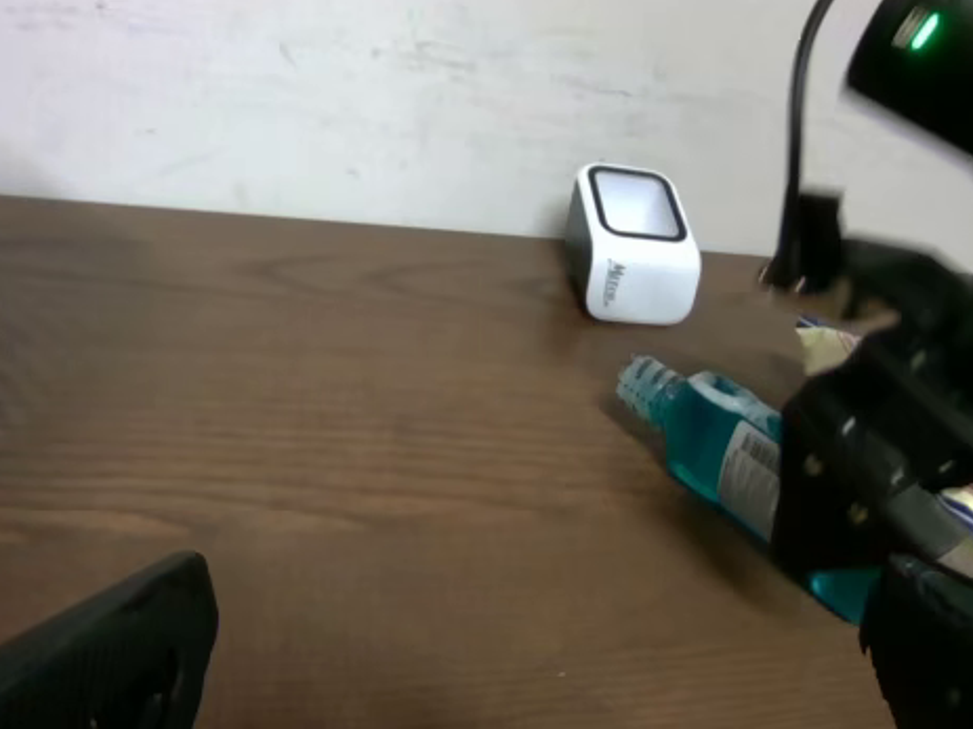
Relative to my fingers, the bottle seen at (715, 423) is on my right.
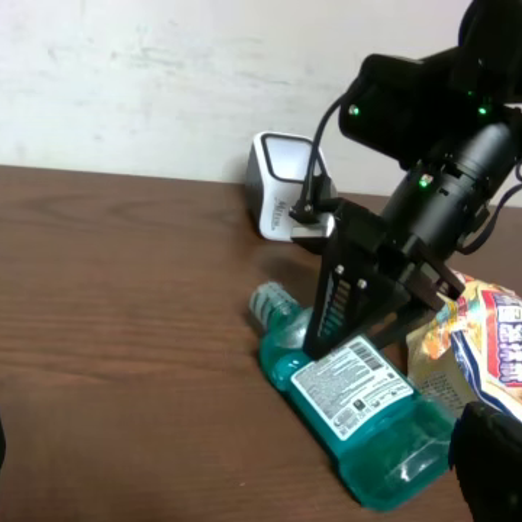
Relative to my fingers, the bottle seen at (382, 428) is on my right.
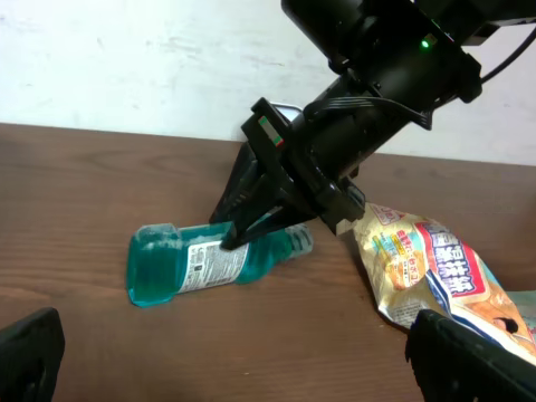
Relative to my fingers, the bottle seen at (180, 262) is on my left.
